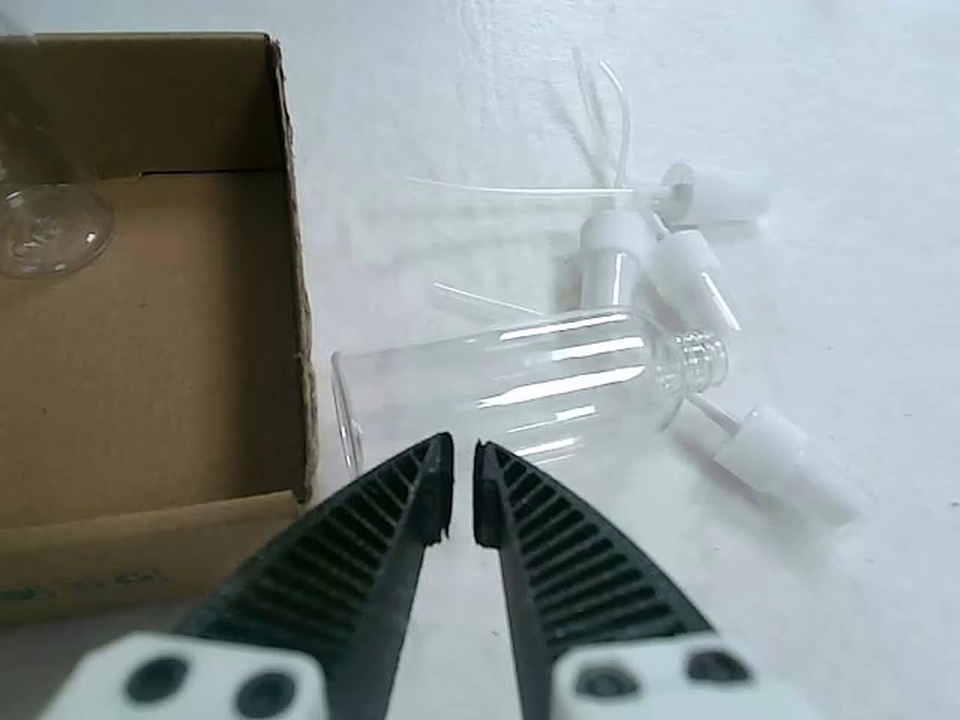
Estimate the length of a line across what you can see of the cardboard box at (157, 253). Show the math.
Real size ≈ 15.2 cm
Edge pixels: (157, 35), (157, 599)
Apparent size = 599 - 35 = 564 px
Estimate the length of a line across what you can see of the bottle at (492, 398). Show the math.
Real size ≈ 12.5 cm
Edge pixels: (339, 425), (726, 358)
Apparent size = √((726 - 339)² + (425 - 358)²) = 393 px
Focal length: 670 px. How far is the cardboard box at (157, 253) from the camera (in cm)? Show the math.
Distance = focal length × real size / apparent size = 670 × 15.2 / 564 = 18.1 cm
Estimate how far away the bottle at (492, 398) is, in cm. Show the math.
Distance = focal length × real size / apparent size = 670 × 12.5 / 393 = 21.3 cm
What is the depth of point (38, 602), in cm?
14.9
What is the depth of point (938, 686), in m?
0.188
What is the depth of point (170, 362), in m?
0.204
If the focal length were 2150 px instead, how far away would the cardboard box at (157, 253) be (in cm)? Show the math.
Distance = focal length × real size / apparent size = 2150 × 15.2 / 564 = 57.9 cm
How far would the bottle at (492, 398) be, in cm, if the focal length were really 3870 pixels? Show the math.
Distance = focal length × real size / apparent size = 3870 × 12.5 / 393 = 123.1 cm
